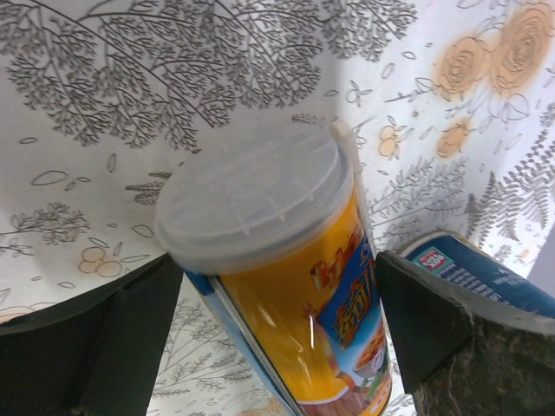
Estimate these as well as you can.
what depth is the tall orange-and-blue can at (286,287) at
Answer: 10.6 centimeters, roughly.
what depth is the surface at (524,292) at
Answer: 17.2 centimeters, roughly.
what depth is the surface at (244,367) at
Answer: 21.3 centimeters, roughly.
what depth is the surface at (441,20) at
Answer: 14.9 centimeters, roughly.
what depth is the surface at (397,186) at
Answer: 18.9 centimeters, roughly.
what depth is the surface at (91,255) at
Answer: 13.7 centimeters, roughly.
